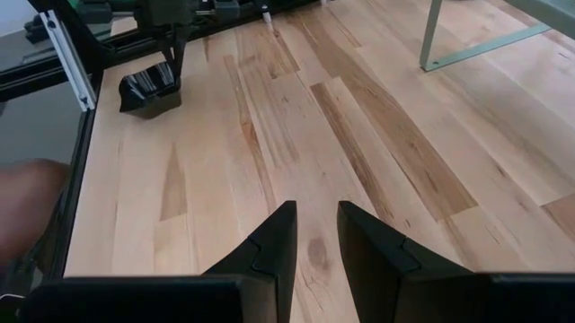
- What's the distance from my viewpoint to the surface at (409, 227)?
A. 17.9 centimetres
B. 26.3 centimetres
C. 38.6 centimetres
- B.
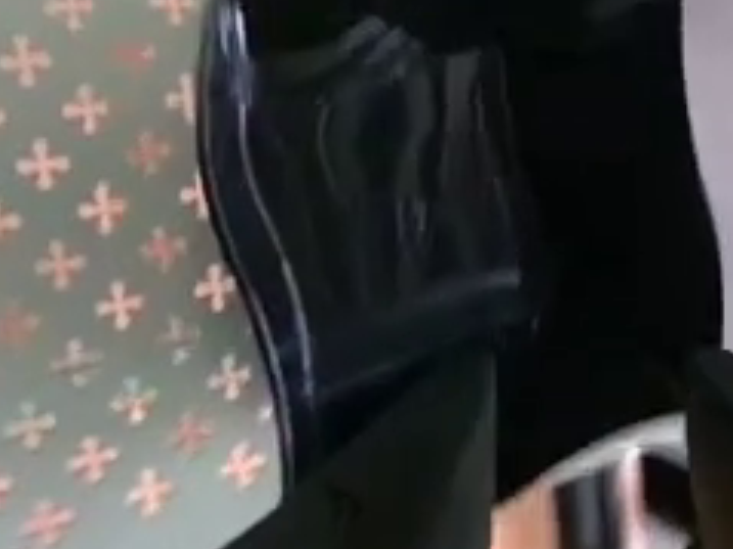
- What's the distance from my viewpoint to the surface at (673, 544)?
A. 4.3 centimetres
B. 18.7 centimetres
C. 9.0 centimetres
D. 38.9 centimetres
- D.
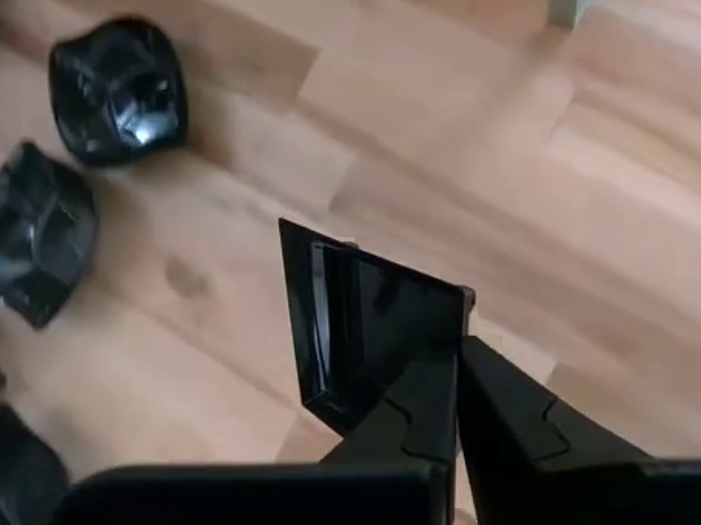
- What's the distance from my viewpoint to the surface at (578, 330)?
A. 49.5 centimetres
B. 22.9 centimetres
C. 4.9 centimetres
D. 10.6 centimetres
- B.
